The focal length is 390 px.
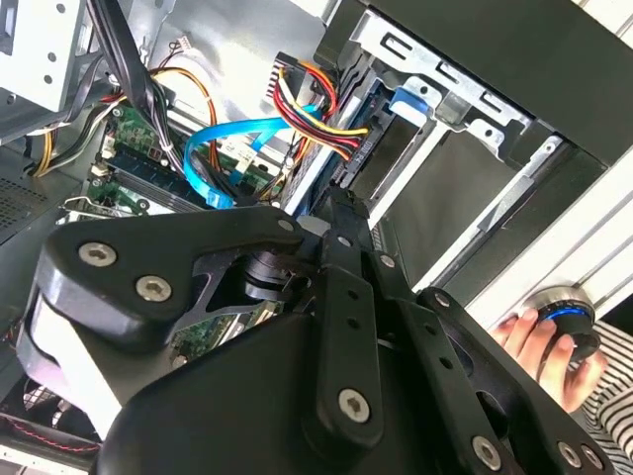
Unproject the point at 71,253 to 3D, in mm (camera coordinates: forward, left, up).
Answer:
(68, 42, -3)

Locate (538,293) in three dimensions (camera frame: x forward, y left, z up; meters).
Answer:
(0.416, -0.239, -0.062)

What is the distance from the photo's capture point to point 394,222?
336 millimetres

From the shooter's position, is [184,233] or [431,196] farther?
[431,196]

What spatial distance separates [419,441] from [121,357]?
0.054m

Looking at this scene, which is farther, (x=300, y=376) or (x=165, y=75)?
(x=165, y=75)

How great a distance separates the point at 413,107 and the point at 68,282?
0.471 ft

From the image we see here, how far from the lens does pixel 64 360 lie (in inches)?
2.66

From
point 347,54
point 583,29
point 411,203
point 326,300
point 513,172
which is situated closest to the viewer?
point 326,300

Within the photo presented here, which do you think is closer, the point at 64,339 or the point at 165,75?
the point at 64,339

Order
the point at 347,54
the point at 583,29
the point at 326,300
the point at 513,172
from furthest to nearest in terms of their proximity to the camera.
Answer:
the point at 347,54, the point at 513,172, the point at 583,29, the point at 326,300

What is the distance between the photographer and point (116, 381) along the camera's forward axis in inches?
2.43

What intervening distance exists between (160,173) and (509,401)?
310 millimetres

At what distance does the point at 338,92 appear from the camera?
237 mm

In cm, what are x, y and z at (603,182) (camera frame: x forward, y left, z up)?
(35.1, -26.2, 4.8)

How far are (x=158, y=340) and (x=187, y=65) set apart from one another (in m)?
0.294

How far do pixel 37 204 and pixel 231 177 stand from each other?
0.542 ft

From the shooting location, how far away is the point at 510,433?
8.9cm

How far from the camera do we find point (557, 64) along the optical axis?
144 millimetres

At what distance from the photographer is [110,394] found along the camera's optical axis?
0.060 meters

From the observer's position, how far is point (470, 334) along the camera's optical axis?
0.107 meters

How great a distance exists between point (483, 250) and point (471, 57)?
8.8cm

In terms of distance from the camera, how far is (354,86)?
0.706 feet
